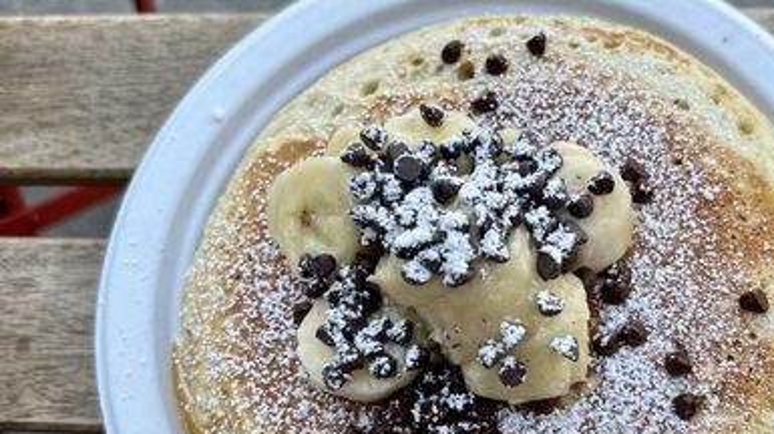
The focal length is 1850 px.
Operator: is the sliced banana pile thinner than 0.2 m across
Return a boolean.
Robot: true
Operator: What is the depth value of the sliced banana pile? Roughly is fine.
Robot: approx. 0.51 m
